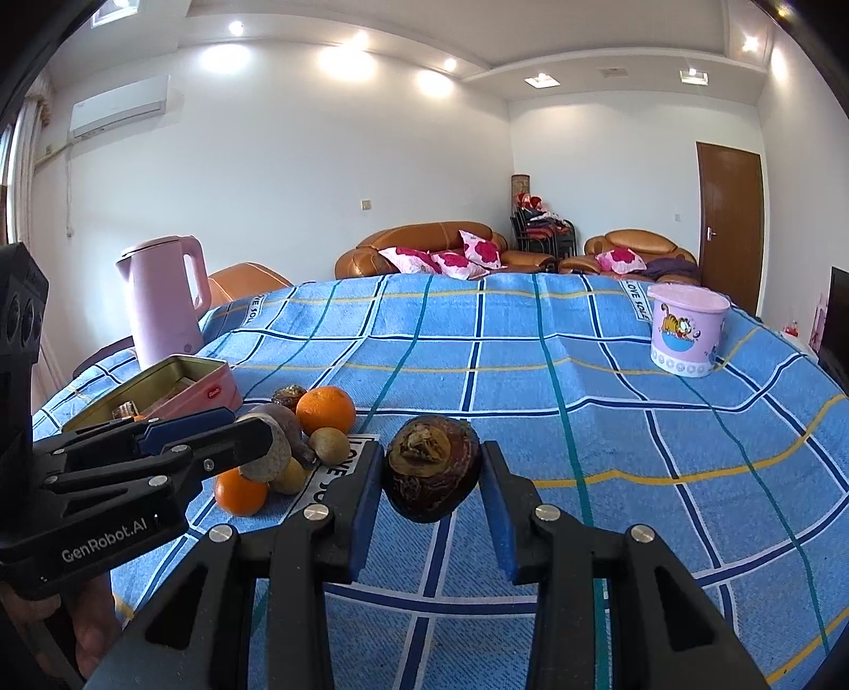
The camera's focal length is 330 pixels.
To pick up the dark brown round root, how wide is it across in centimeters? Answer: 3.2
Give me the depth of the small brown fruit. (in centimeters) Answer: 20.7
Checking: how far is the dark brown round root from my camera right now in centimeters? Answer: 10.4
